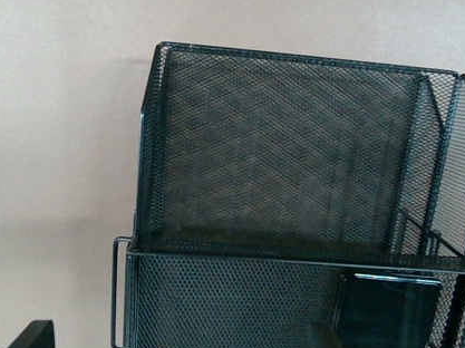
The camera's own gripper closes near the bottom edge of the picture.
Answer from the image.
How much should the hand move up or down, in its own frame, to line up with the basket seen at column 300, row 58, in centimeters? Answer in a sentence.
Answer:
The TCP, moving up or down in gripper coordinates to center on the basket seen at column 300, row 58, needs to go 13.6 cm up.
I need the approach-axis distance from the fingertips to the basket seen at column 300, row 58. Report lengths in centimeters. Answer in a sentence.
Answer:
In the gripper's forward direction, the gap from the tips to the basket seen at column 300, row 58 measures 22.1 cm.
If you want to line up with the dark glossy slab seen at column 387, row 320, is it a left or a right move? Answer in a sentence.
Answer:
Relative to the end effector, the dark glossy slab seen at column 387, row 320 falls on the right.
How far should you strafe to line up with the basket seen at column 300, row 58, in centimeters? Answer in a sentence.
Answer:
Measured left/right from the fingertips, the basket seen at column 300, row 58 sits 8.7 cm to the right.
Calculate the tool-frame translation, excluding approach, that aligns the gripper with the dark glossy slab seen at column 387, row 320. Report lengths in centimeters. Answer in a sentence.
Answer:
Aligning the claw with the dark glossy slab seen at column 387, row 320 in the gripper frame takes 13.8 cm to the right and 6.1 cm down.
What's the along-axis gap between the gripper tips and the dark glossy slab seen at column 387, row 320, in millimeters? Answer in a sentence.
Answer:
The axial distance from the jaws to the dark glossy slab seen at column 387, row 320 is 140 mm.
